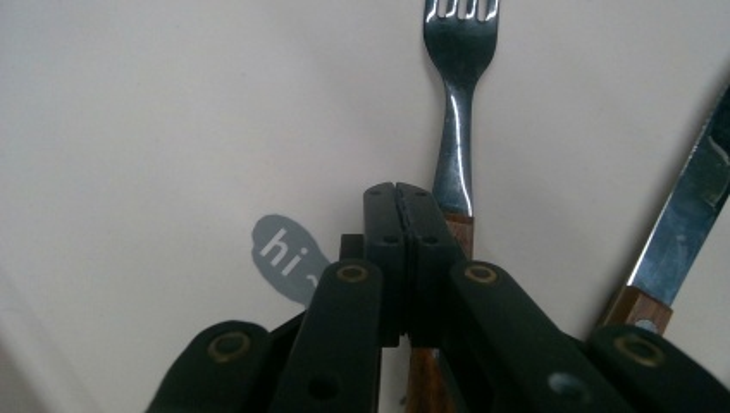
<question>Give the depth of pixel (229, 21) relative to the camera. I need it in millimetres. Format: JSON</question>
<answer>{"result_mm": 123}</answer>
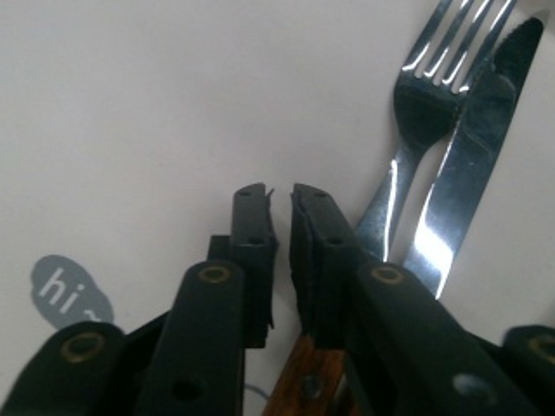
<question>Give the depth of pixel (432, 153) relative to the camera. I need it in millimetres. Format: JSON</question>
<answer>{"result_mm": 124}</answer>
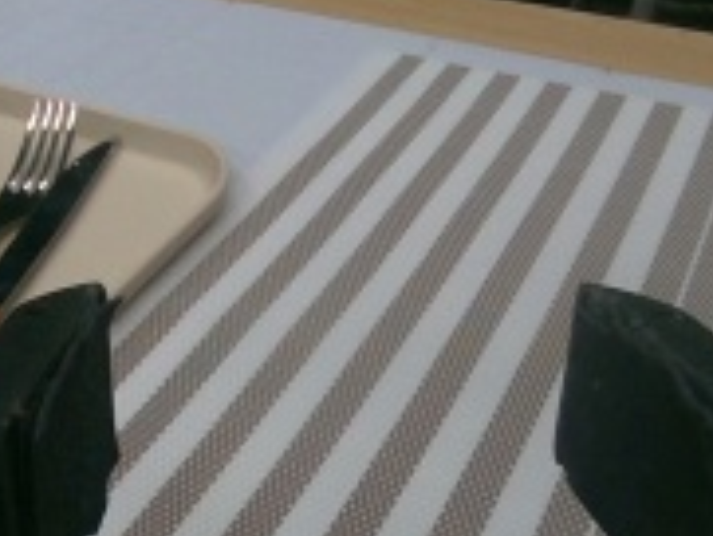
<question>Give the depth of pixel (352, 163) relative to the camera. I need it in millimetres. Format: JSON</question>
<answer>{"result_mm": 339}</answer>
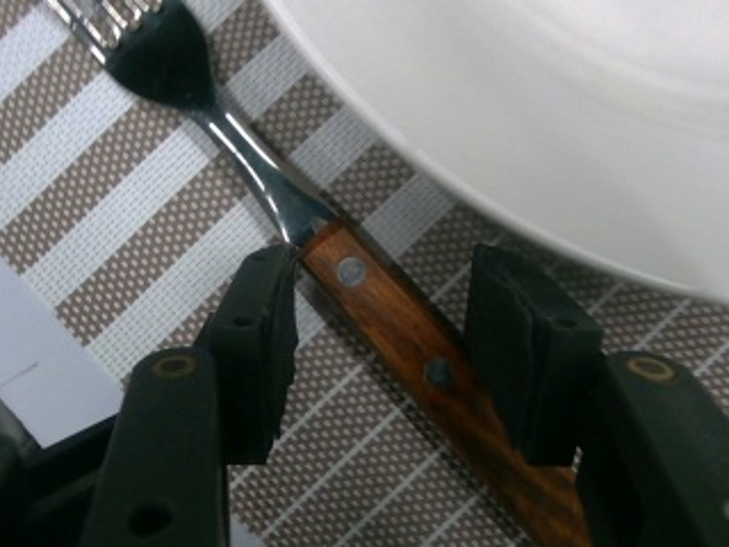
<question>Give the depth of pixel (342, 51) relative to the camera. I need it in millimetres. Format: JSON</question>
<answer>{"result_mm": 78}</answer>
